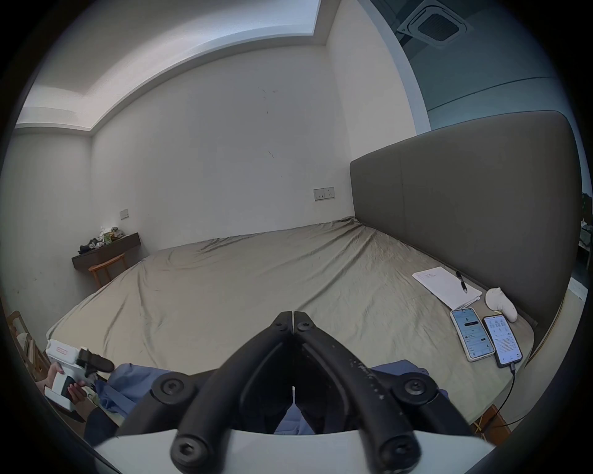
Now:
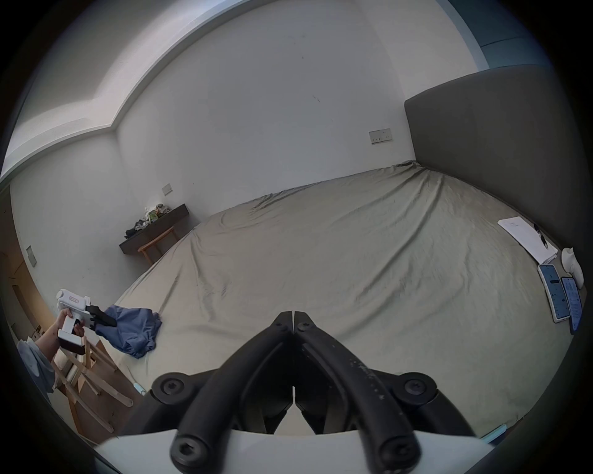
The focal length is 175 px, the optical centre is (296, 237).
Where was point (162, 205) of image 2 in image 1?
[117, 229]
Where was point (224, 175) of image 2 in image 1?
[177, 213]
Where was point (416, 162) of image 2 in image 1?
[355, 218]
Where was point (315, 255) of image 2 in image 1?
[238, 301]
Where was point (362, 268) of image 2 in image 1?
[272, 316]
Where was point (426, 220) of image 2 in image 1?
[341, 276]
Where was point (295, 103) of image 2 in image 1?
[251, 155]
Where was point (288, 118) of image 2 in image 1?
[242, 169]
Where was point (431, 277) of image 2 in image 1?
[328, 327]
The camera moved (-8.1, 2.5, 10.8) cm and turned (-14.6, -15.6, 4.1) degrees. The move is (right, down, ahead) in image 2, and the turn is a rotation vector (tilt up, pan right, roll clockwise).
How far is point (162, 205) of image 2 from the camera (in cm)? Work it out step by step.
Same point in image 1: (117, 229)
Lens distortion: too large to triangulate
Estimated depth ≈ 165.9 cm
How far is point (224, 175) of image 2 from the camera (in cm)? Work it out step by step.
Same point in image 1: (177, 213)
Lens distortion: too large to triangulate
Estimated depth ≈ 144.5 cm
